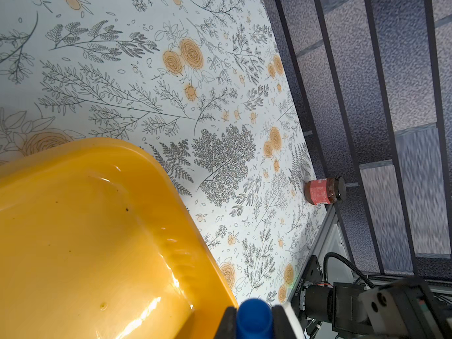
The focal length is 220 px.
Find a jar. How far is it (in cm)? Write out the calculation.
Pixel: (323, 191)
Endpoints: (304, 193), (345, 189)
Span in pixels = sqrt((345 - 304)^2 + (193 - 189)^2) = 41 px
Actual span ≈ 9.2 cm
Distance = focal length * actual span / span in pixels = 220 * 9.2 / 41 = 49.4 cm
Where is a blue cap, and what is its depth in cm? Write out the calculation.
Pixel: (255, 313)
Endpoints: (236, 326), (272, 326)
Span in pixels = 272 - 236 = 36 px
Actual span ≈ 1.3 cm
Distance = focal length * actual span / span in pixels = 220 * 1.3 / 36 = 7.9 cm
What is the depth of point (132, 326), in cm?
21.9
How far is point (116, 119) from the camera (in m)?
0.229
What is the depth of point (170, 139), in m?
0.275
